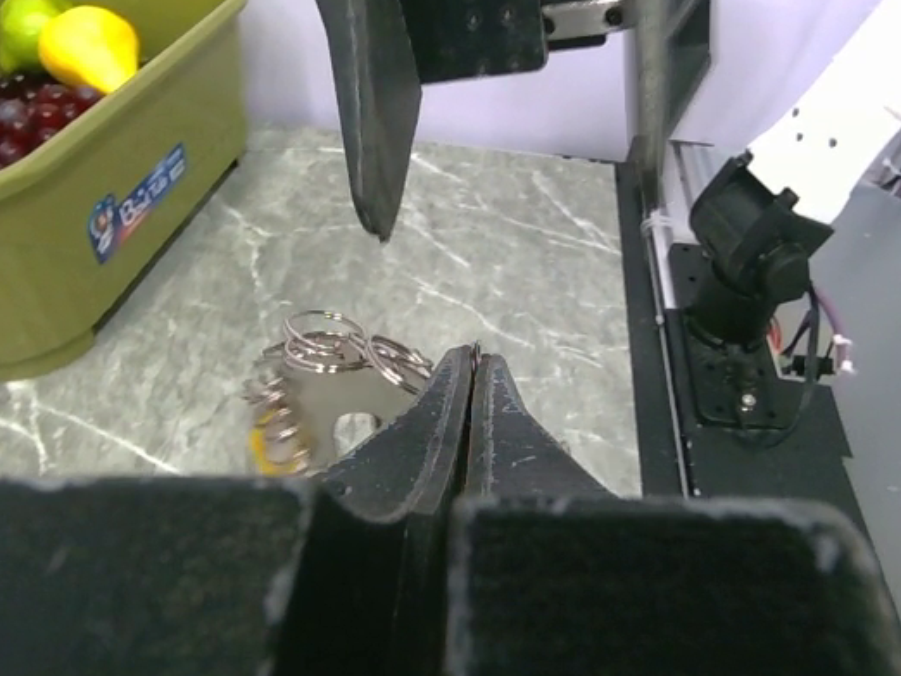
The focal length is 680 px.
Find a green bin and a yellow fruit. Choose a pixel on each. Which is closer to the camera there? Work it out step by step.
Green bin: pixel (56, 231), depth ≈ 40.7 cm
Yellow fruit: pixel (87, 43), depth ≈ 55.8 cm
Comparison: 40.7 < 55.8
Answer: green bin
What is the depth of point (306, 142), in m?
0.703
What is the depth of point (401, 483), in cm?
7.9
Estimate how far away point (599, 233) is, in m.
0.646
